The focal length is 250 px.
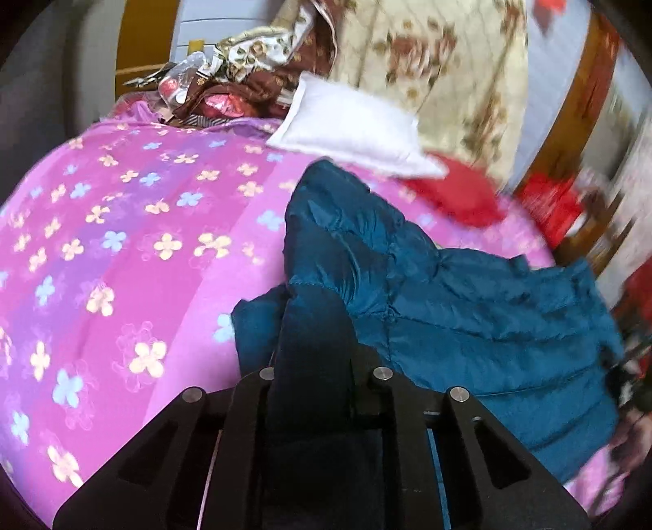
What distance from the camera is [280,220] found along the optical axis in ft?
1.121

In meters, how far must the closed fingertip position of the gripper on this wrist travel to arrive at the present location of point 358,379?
0.054

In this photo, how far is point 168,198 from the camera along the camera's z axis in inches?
12.30

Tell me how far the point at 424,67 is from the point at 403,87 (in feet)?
0.376

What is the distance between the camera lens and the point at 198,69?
511 mm

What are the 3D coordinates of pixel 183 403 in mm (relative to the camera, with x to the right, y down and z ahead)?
(-42, 41, 58)

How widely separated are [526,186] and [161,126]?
1549 millimetres

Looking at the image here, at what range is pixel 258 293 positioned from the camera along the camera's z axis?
0.255m

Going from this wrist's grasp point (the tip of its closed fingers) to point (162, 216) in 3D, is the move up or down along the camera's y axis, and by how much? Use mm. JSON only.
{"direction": "up", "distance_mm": 102}

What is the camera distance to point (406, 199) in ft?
1.627

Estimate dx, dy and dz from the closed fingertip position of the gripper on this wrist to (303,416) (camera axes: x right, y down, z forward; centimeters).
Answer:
(-0.5, 1.0, -6.6)

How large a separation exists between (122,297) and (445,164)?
71.9cm

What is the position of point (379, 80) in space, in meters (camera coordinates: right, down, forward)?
(0.189, -0.617, 0.651)

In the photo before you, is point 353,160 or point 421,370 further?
point 353,160

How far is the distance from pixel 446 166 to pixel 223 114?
2.044 ft

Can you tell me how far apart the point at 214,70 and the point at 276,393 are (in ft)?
2.693

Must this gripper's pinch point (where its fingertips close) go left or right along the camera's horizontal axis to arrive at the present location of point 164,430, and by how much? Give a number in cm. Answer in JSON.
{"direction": "left", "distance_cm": 4.3}

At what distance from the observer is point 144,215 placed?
278 mm

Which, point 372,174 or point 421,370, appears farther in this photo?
point 372,174

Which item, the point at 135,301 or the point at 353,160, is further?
the point at 353,160

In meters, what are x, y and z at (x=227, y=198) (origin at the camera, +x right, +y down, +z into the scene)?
(-0.141, -0.101, 0.345)

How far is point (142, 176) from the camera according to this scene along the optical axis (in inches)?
13.02

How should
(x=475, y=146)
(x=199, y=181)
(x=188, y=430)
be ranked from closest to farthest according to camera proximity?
1. (x=188, y=430)
2. (x=199, y=181)
3. (x=475, y=146)

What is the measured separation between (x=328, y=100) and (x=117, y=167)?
537 millimetres

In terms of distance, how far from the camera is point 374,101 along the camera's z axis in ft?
2.005

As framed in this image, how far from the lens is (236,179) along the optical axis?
38.3cm

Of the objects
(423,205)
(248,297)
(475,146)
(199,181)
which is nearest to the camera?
(248,297)
